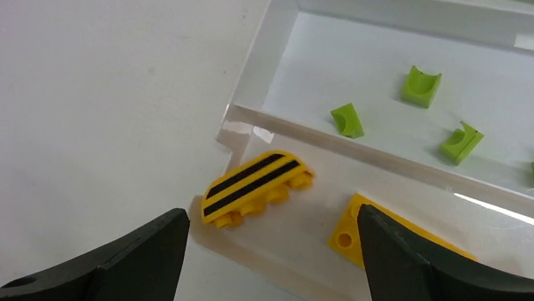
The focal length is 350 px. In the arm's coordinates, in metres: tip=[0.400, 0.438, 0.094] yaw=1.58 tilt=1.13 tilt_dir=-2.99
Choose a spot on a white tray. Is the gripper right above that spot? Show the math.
White tray: at (339, 40)
Spot straight below the gripper: (307, 224)
Offset right in the image ≈ 0.025 m
Offset up in the image ≈ 0.111 m
Image right, in the arm's axes = (cos(yaw), sin(yaw)) = (cos(1.58), sin(1.58)) = (-0.009, 1.000)
Image up, in the arm's axes = (-sin(yaw), cos(yaw)) = (-1.000, -0.009)
Move = offset right · image right + offset up · image up = 0.025 · (-0.009, 1.000) + 0.111 · (-1.000, -0.009) = (-0.111, 0.024) m
Target = tip + move = (0.400, 0.438) + (-0.111, 0.024) = (0.289, 0.462) m
Distance to move = √((-0.111)² + 0.024²) = 0.114 m
Lined up (within 0.02 m)? 0.114 ≥ 0.02, so no
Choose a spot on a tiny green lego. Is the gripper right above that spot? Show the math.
Tiny green lego: at (347, 119)
Spot straight below the gripper: (307, 224)
Offset right in the image ≈ 0.028 m
Offset up in the image ≈ 0.054 m
Image right, in the arm's axes = (cos(yaw), sin(yaw)) = (cos(1.58), sin(1.58)) = (-0.009, 1.000)
Image up, in the arm's axes = (-sin(yaw), cos(yaw)) = (-1.000, -0.009)
Move = offset right · image right + offset up · image up = 0.028 · (-0.009, 1.000) + 0.054 · (-1.000, -0.009) = (-0.054, 0.028) m
Target = tip + move = (0.400, 0.438) + (-0.054, 0.028) = (0.346, 0.466) m
Distance to move = √((-0.054)² + 0.028²) = 0.061 m
Lined up (within 0.02 m)? 0.061 ≥ 0.02, so no
